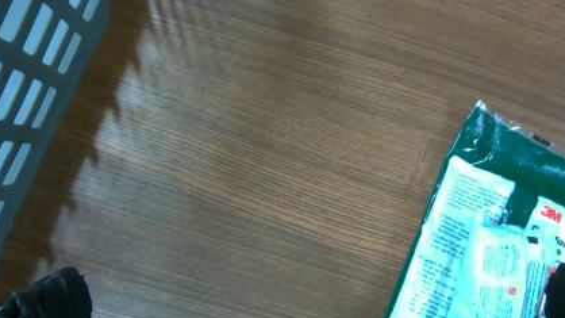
- the green packet sideways distance from gripper: 14.3cm to the right
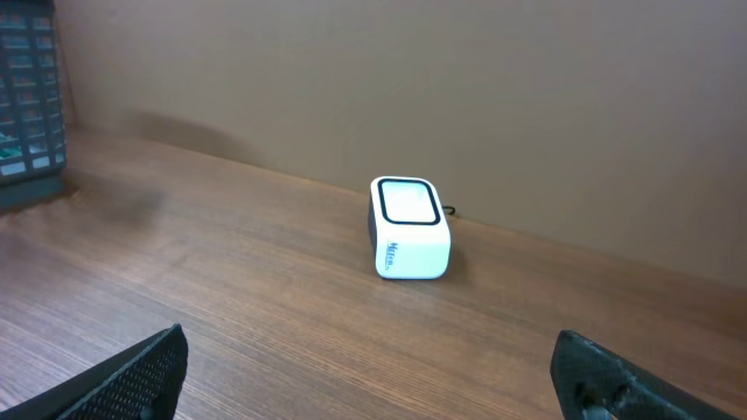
- the white box-shaped barcode scanner sideways distance from gripper: 4.4cm to the right
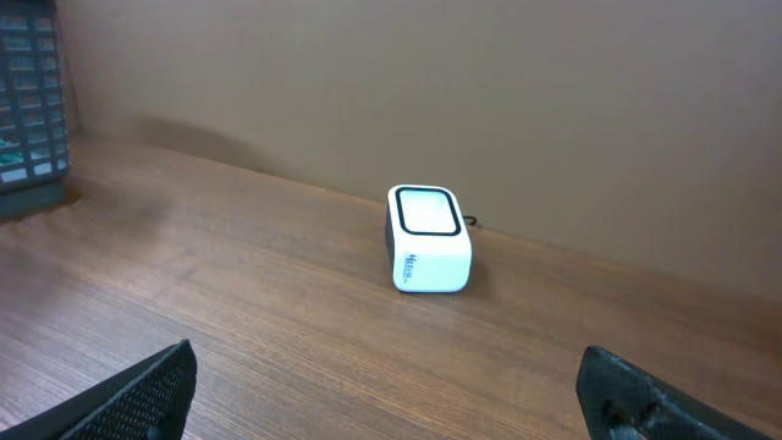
- the white box-shaped barcode scanner sideways distance from gripper: 4.4cm to the right
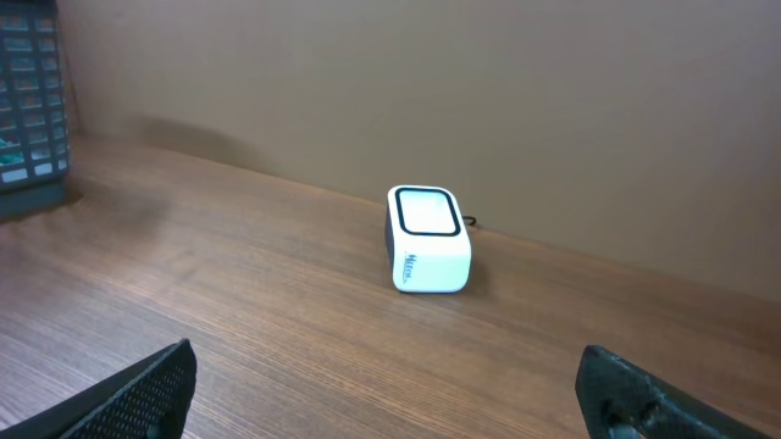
- the white box-shaped barcode scanner sideways distance from gripper: 4.4cm to the right
